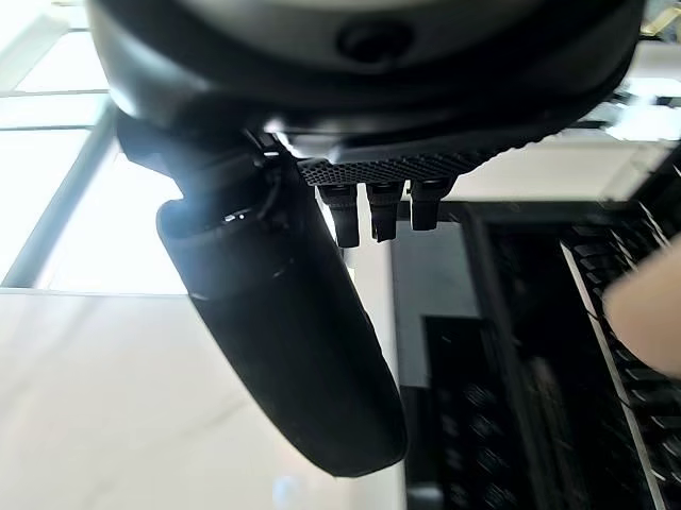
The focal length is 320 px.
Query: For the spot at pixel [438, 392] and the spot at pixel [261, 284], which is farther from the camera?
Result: The spot at pixel [438, 392].
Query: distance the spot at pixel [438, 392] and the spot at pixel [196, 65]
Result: 0.31 meters.
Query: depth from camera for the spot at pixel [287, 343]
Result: 0.06 meters.
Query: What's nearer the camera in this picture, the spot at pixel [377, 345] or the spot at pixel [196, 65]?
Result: The spot at pixel [196, 65].
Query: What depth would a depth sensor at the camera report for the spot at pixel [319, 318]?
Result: 0.06 meters.
